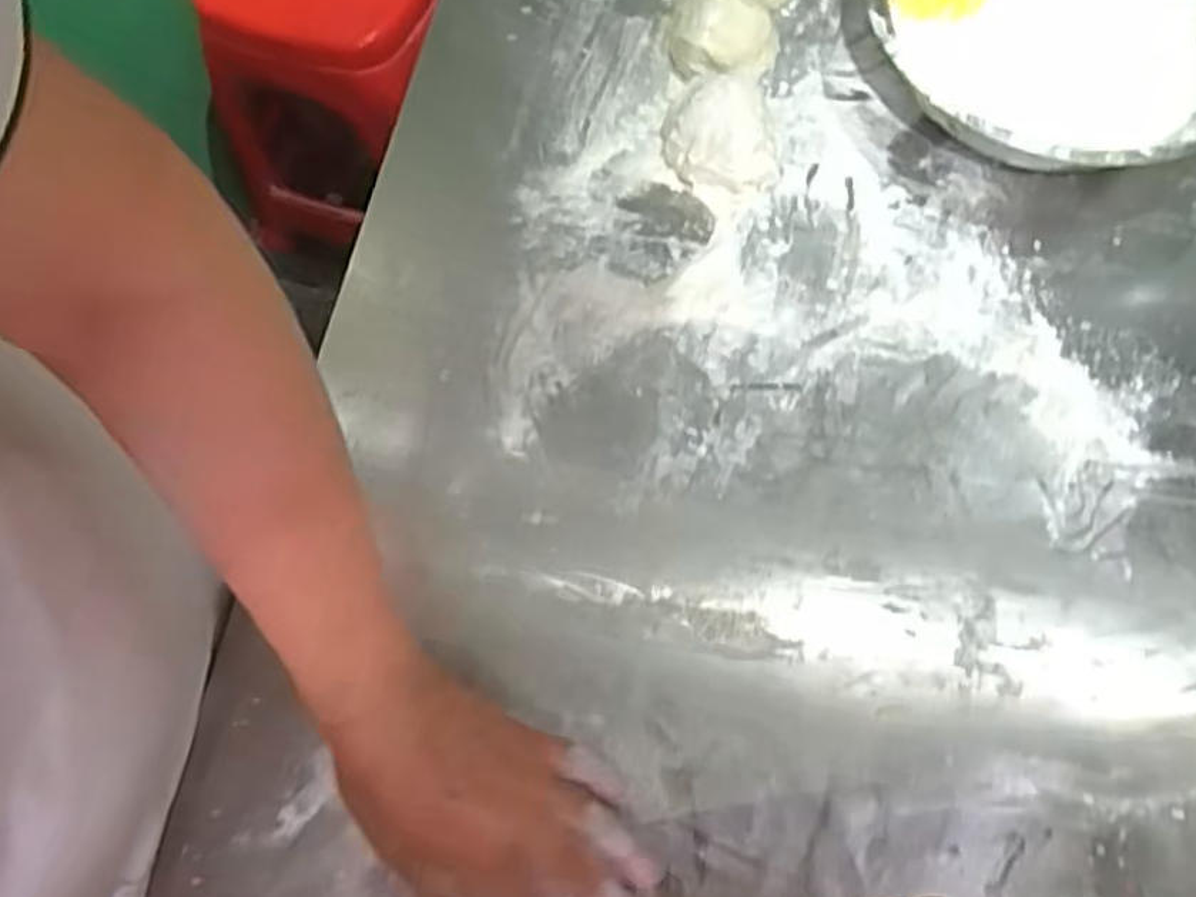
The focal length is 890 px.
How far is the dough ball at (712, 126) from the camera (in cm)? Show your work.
Opposite edges: (728, 73), (729, 192)
Real size ≈ 8.5 cm
Size in the image = sqrt((729 - 728)^2 + (192 - 73)^2) = 119 px
Distance from the camera = focal length * real size / size in the image = 890 * 8.5 / 119 = 63.6 cm
